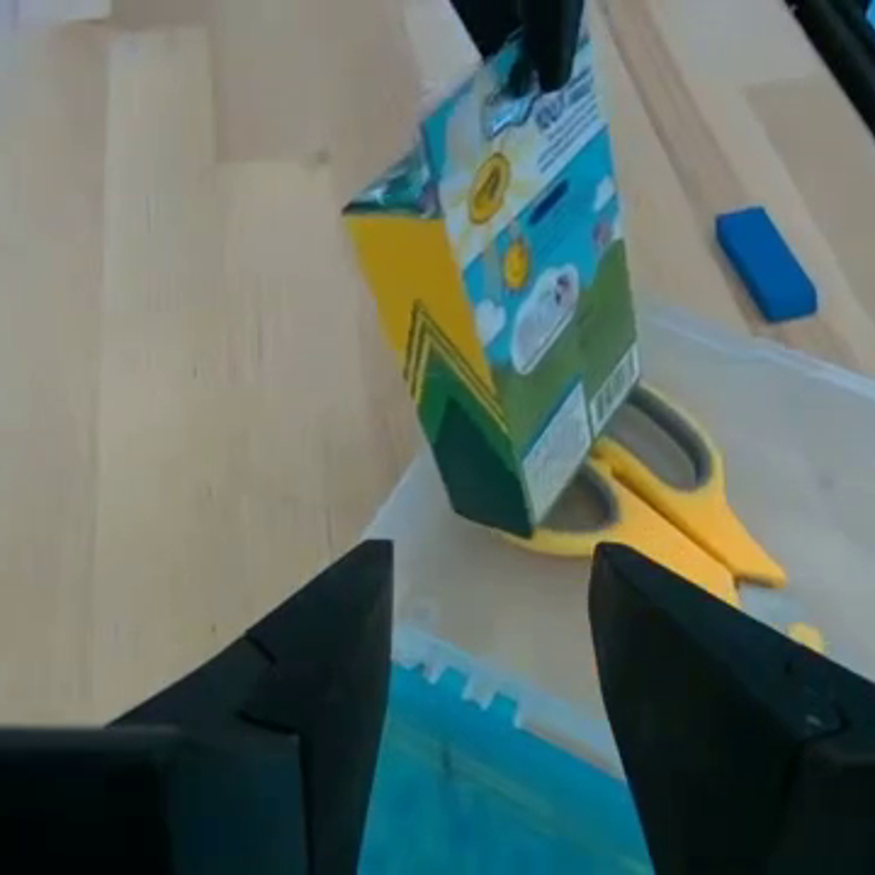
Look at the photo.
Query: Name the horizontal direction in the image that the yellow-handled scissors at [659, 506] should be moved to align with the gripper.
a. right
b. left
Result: b. left
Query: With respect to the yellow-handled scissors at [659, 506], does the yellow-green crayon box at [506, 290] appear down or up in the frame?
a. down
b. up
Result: b. up
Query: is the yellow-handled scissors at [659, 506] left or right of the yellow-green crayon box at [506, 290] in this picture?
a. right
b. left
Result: a. right
